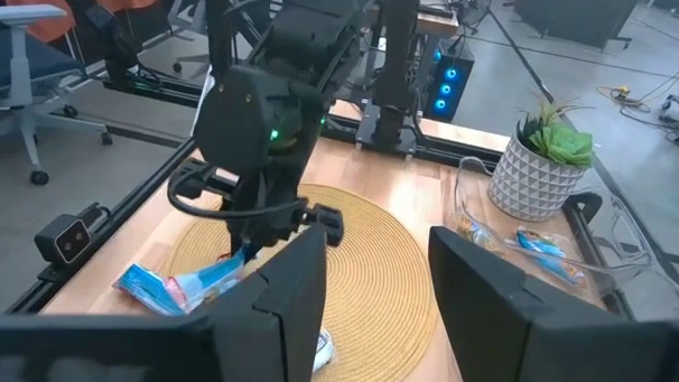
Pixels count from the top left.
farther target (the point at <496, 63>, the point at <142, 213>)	The point at <496, 63>
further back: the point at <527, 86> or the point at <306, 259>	The point at <527, 86>
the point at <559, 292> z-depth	6.7 cm
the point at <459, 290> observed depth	8.2 cm
